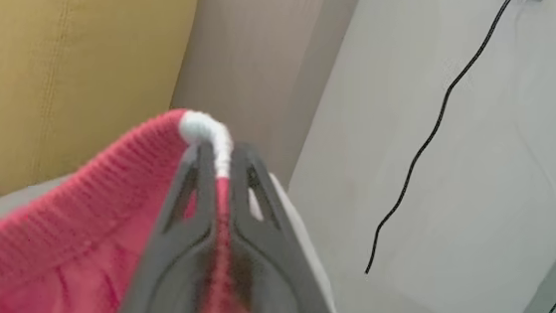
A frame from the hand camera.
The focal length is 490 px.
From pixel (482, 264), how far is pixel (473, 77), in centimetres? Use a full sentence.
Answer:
From pixel (482, 264) to pixel (473, 77) it is 35.7cm.
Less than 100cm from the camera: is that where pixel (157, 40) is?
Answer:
Yes
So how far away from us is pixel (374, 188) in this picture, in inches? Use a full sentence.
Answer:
Pixel (374, 188) appears at a camera distance of 40.0in.
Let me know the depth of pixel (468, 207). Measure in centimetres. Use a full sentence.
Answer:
Measured from the camera, pixel (468, 207) is 96.5cm away.
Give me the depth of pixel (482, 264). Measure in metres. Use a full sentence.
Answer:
The camera is separated from pixel (482, 264) by 0.982m.
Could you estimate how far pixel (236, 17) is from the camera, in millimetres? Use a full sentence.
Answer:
In this image, the depth of pixel (236, 17) is roughly 746mm.
